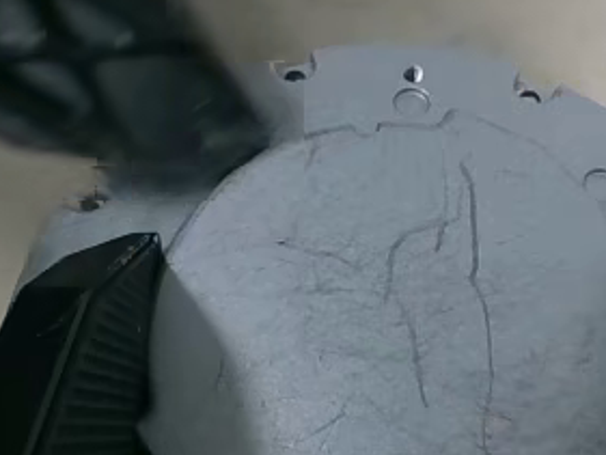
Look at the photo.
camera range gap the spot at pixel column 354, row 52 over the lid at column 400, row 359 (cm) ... 2
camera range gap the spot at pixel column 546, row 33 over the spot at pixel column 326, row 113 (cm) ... 6
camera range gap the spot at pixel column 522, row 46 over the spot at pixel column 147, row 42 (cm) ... 7
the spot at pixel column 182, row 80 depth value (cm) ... 10
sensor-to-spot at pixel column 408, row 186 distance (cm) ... 10
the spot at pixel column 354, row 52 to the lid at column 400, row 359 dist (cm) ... 4
